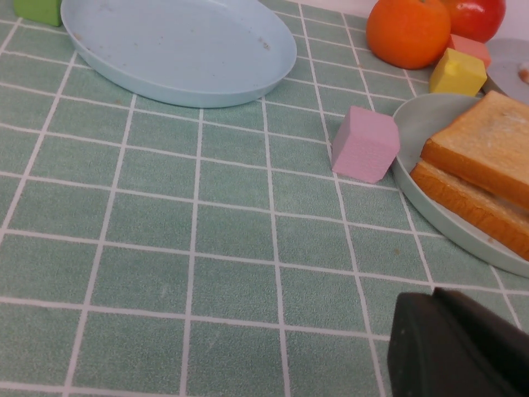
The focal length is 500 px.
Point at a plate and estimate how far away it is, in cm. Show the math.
Location: (195, 53)
Endpoints: (79, 54), (296, 54)
Size in pixels = 296 - 79 = 217 px
Physical size ~ 18.8 cm
Distance from the camera = focal length * physical size / size in pixels = 500 * 18.8 / 217 = 43.3 cm
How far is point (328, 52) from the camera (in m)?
0.516
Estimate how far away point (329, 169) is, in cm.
37.2
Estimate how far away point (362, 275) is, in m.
0.305
